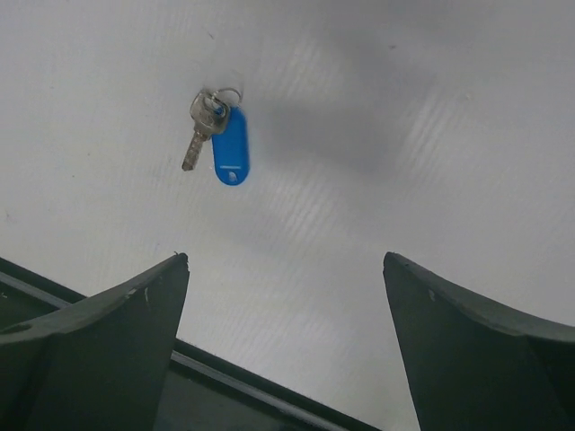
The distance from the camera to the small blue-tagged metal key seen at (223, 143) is 21cm.
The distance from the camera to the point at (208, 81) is 20cm.
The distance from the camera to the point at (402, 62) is 18cm.
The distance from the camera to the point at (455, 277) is 23cm.
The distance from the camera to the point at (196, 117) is 21cm.
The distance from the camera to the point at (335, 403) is 29cm.
